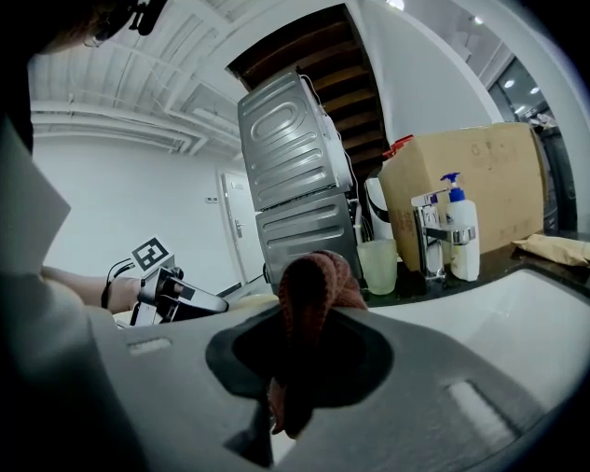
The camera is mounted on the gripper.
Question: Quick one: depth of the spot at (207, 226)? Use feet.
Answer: Looks like 6.4 feet.

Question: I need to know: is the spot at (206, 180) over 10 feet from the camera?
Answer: No

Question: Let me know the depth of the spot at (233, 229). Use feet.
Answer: 7.7 feet, roughly.

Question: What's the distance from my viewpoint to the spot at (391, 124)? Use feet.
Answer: 4.3 feet.

